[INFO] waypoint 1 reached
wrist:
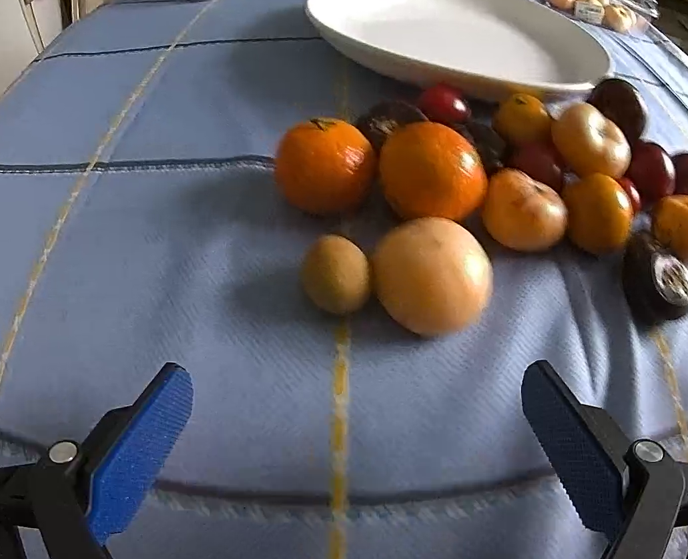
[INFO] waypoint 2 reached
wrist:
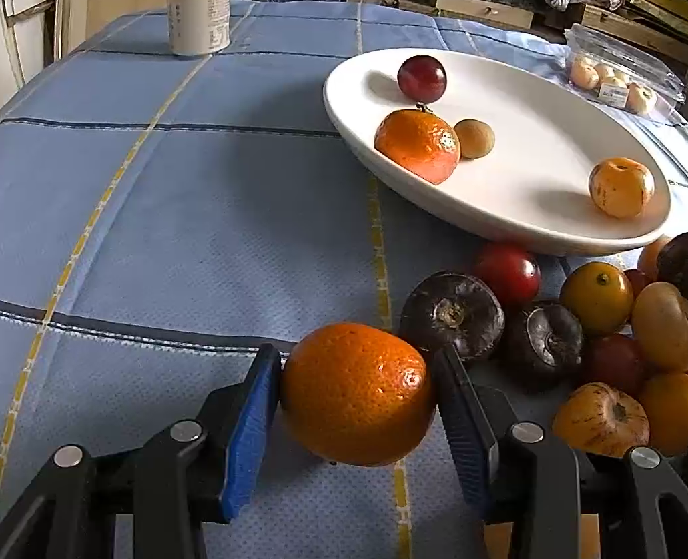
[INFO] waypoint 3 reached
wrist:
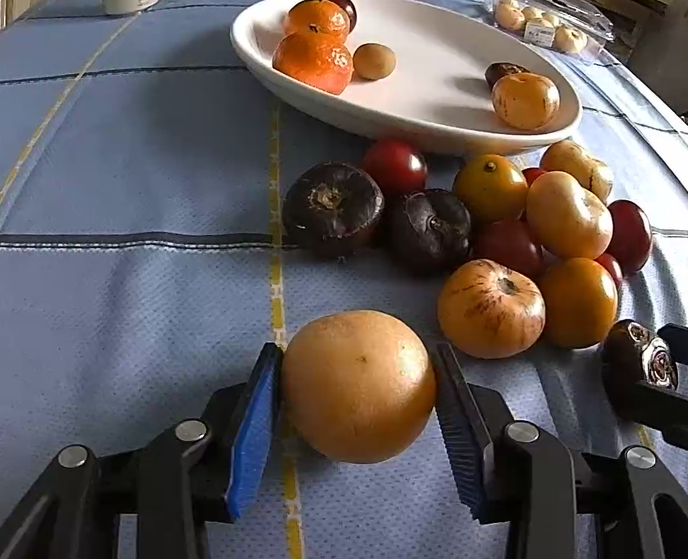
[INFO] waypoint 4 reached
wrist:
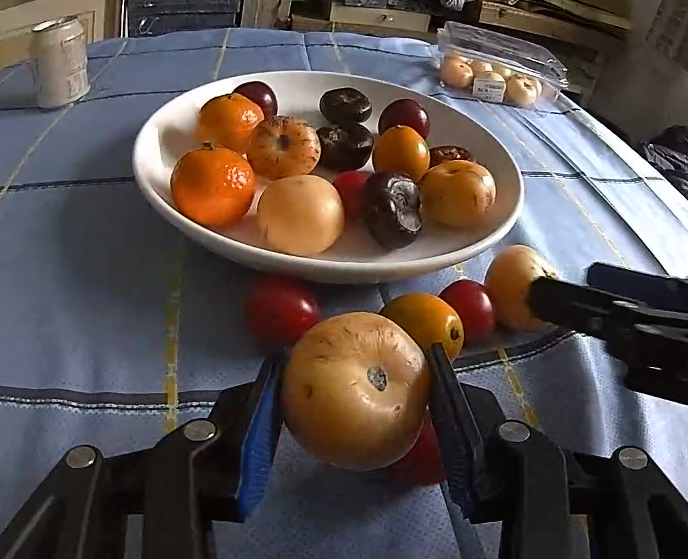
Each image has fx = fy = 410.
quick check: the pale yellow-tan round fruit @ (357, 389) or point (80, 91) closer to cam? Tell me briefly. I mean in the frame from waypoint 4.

Going with the pale yellow-tan round fruit @ (357, 389).

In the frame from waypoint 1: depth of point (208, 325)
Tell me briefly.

I'd say 6.2 in.

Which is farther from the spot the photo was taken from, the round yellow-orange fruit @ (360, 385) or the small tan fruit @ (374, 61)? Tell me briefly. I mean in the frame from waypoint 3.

It's the small tan fruit.

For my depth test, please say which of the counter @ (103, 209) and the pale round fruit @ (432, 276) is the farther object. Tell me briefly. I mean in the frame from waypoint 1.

The counter is the more distant one.

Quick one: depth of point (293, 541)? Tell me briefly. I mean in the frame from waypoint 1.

Close to 4.5 in.

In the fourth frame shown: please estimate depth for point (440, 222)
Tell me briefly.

Maybe 9.4 in.

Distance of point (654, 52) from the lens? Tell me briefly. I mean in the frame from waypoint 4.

Point (654, 52) sits about 42.0 in away.

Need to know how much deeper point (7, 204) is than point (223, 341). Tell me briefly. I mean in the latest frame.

My estimate is 1.4 in.

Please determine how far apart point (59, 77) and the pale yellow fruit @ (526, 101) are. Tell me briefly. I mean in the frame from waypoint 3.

Roughly 13.5 in.

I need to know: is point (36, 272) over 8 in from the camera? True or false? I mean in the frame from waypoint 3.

False.

